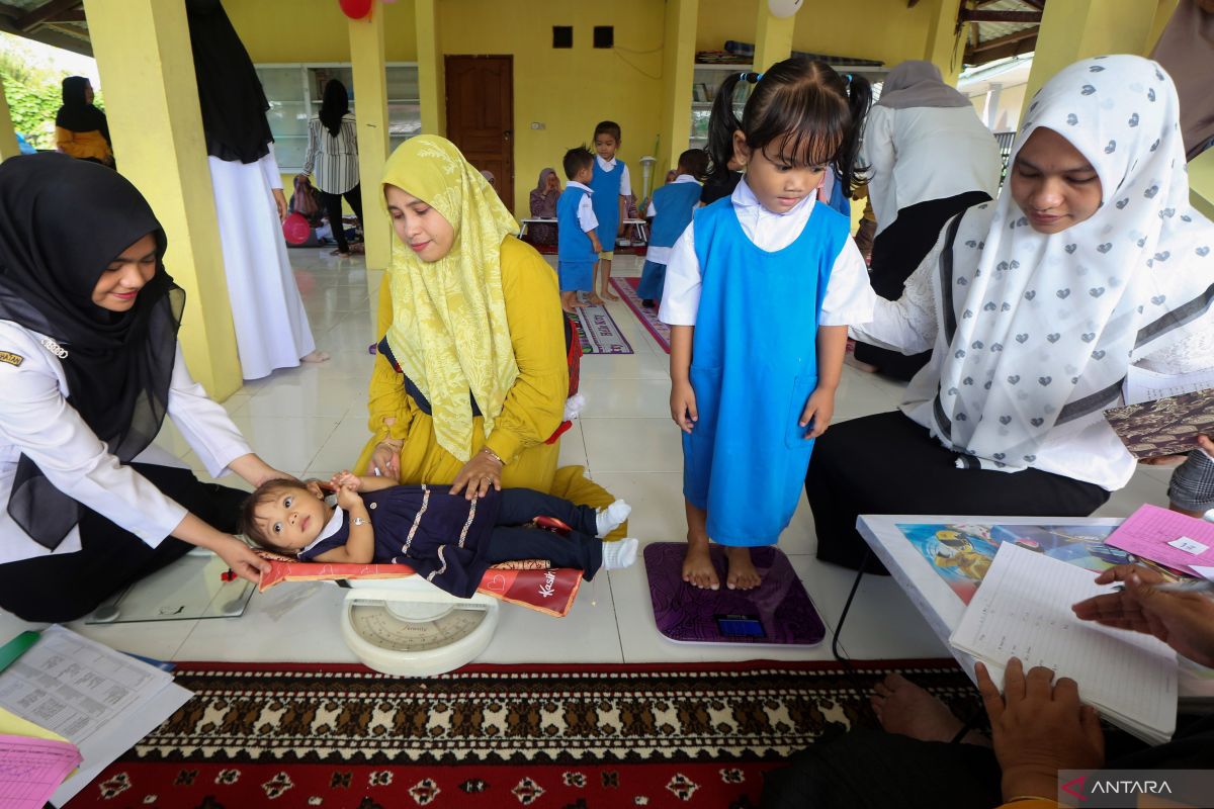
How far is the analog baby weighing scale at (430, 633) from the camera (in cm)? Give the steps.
Opposite edges: (343, 600), (491, 641)
Physical size ~ 33.6 cm
Apparent size = sqrt((491 - 343)**2 + (641 - 600)**2) = 154 px
Focal length ~ 660 px
Distance = focal length * physical size / apparent size = 660 * 33.6 / 154 = 144.0 cm
